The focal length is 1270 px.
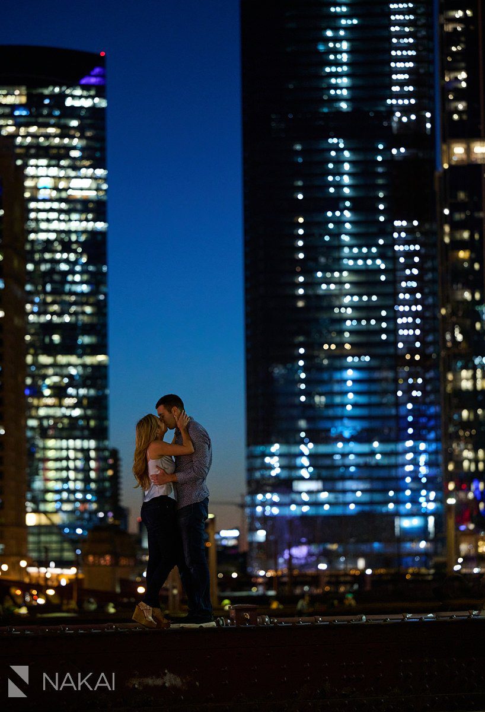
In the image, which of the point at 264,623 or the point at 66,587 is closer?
the point at 264,623

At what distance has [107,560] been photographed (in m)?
79.5

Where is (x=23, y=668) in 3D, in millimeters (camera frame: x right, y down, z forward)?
(-1663, 2369, 9633)

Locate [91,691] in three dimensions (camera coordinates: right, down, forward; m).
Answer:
(-1.15, 2.54, 9.63)

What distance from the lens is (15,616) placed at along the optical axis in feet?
63.1

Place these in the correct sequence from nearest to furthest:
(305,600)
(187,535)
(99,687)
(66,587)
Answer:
(99,687) < (187,535) < (305,600) < (66,587)

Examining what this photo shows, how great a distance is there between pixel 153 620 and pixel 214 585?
105ft

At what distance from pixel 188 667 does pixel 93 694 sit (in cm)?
76

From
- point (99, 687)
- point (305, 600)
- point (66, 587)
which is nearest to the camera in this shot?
point (99, 687)

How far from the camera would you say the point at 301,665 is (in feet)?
32.8

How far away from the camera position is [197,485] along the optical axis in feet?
38.9

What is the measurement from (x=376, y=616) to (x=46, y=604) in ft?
125

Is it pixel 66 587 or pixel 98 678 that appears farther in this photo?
pixel 66 587

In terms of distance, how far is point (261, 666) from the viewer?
9922 mm

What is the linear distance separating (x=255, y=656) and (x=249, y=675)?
0.15m

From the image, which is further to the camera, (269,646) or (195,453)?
(195,453)

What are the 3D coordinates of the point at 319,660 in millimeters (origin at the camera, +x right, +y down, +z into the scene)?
(612, 2406, 10031)

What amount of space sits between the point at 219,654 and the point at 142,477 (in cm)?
252

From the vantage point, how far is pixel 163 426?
12.0 metres

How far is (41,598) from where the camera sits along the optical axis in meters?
71.1

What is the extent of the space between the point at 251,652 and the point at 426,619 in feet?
5.19

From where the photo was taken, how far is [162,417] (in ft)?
39.5

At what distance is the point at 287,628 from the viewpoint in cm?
1005
